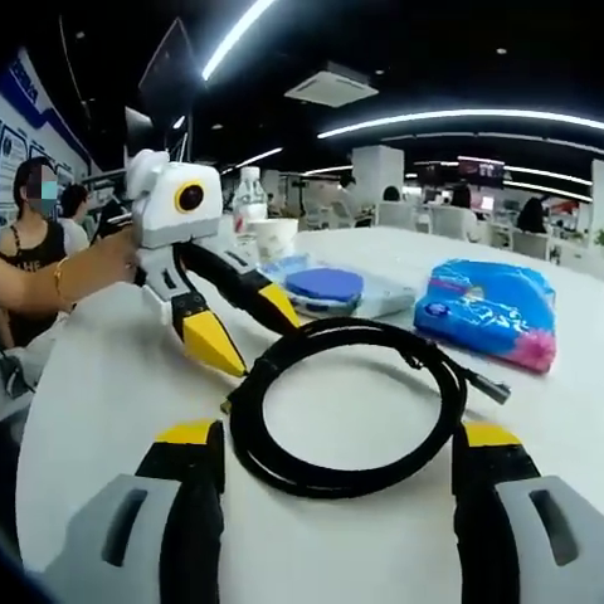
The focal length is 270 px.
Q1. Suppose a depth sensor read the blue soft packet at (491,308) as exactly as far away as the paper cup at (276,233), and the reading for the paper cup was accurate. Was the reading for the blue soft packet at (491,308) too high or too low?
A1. Too high.

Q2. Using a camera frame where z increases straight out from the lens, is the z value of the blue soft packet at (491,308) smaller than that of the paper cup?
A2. Yes.

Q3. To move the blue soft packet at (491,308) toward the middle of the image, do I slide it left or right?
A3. Left.

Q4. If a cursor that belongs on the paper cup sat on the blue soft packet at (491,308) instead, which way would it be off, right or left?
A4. Right.

